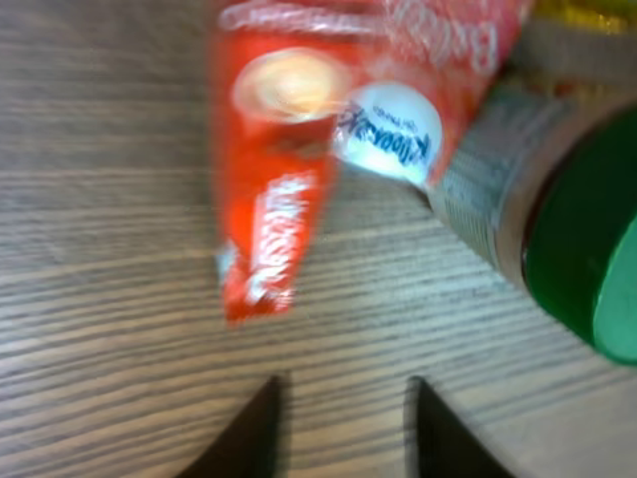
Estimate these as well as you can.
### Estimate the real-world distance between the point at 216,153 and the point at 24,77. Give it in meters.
0.052

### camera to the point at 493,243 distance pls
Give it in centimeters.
11.7

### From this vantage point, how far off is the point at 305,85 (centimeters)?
11.3

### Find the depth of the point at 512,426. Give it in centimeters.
25.4

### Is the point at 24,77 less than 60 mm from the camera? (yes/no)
no

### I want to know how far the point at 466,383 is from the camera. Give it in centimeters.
22.3

